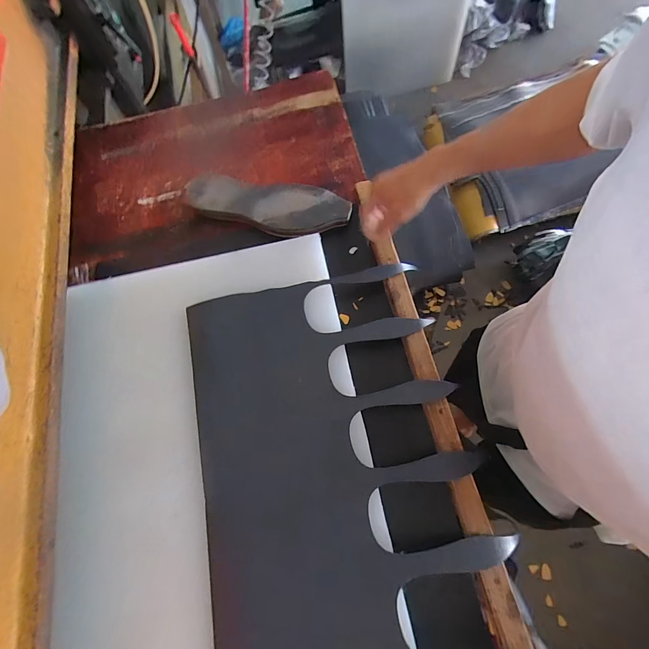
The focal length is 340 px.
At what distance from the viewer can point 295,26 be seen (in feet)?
6.507

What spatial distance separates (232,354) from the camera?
0.515 m

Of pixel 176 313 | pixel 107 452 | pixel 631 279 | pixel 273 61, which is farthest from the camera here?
pixel 273 61

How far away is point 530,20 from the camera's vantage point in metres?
1.949

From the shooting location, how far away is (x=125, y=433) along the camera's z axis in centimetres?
49.9

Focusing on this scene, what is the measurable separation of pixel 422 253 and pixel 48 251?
125.1 centimetres

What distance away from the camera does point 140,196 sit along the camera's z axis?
0.716 meters

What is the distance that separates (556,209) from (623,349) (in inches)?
59.27

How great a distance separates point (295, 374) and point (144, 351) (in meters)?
0.246

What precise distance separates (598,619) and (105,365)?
1.611 metres

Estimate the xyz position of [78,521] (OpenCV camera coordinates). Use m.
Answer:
(-0.323, 0.259, 0.443)

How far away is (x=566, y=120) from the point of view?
14.70 inches

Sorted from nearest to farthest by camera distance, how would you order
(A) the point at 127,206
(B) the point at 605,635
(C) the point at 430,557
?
(C) the point at 430,557, (A) the point at 127,206, (B) the point at 605,635

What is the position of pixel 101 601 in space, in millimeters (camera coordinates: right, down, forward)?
(-277, 344, 419)

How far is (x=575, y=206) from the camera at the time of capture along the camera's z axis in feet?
4.677

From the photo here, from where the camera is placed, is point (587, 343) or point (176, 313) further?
point (176, 313)

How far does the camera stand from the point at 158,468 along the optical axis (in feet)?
1.639

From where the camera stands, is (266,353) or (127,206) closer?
(266,353)

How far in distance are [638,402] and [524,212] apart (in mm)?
1459

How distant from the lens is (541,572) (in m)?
1.161

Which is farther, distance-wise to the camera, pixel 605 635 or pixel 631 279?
pixel 605 635

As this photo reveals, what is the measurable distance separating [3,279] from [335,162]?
597 mm

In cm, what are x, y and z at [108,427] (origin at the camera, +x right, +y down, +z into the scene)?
(-31.7, 15.1, 49.4)
